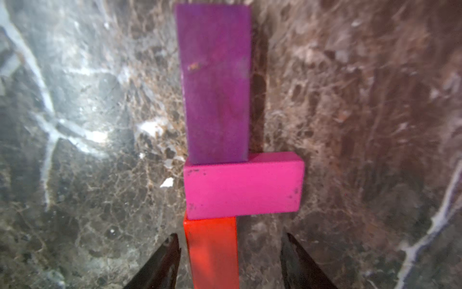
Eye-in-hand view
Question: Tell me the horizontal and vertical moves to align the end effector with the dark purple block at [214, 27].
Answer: Left 0.6 cm, then up 9.9 cm.

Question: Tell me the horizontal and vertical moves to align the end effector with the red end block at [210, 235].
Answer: Left 1.1 cm, then up 0.7 cm.

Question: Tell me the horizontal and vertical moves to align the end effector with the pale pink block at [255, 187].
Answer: Right 1.3 cm, then up 3.4 cm.

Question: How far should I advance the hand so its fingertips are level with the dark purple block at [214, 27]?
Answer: Around 1.2 cm.

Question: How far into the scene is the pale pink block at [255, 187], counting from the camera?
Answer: Around 8.3 cm.

